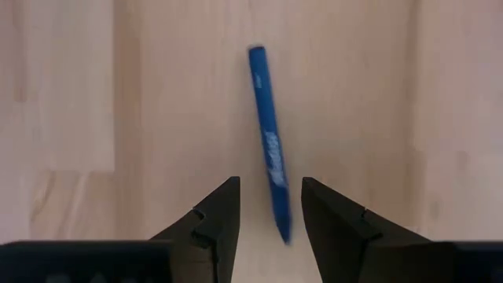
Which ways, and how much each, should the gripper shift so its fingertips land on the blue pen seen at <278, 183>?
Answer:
Right: 0.2 centimeters, then up: 0.0 centimeters, then forward: 0.2 centimeters.
